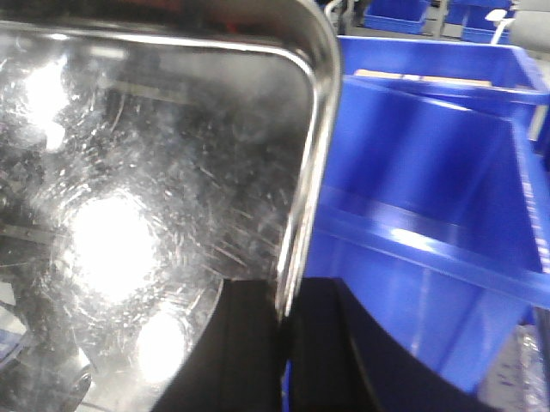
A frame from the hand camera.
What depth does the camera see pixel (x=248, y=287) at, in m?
0.111 meters

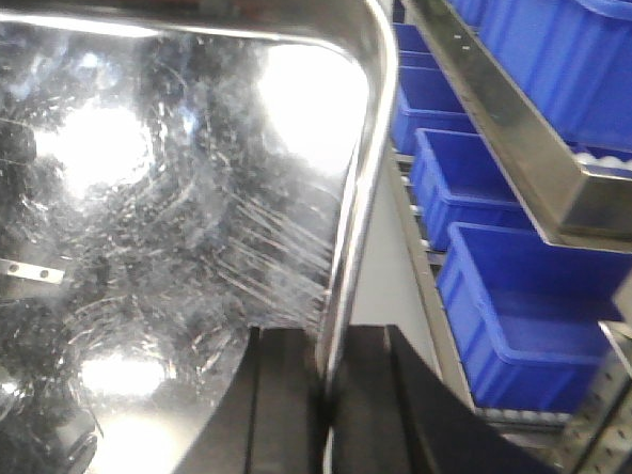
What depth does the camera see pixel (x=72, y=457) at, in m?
0.169 meters

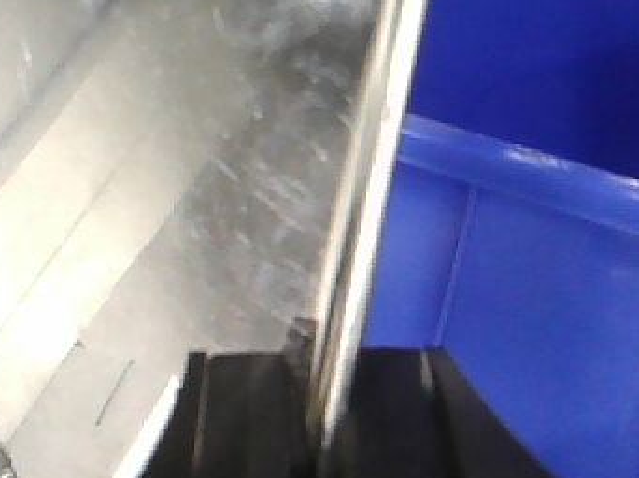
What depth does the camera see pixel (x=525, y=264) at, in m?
0.382 meters

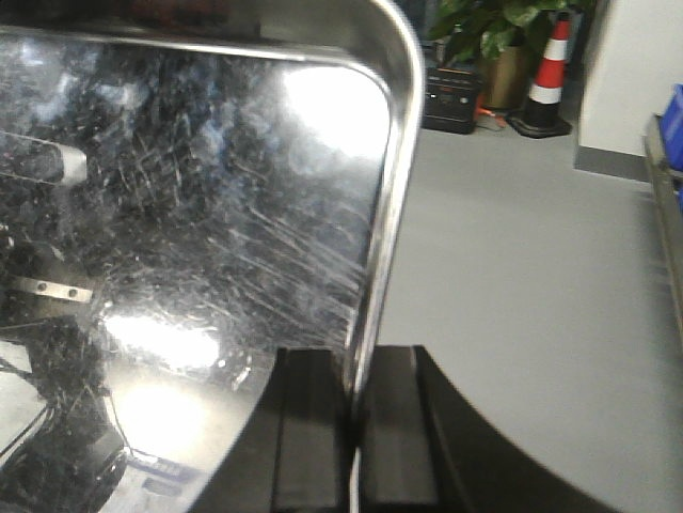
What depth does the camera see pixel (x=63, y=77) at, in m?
0.212 meters

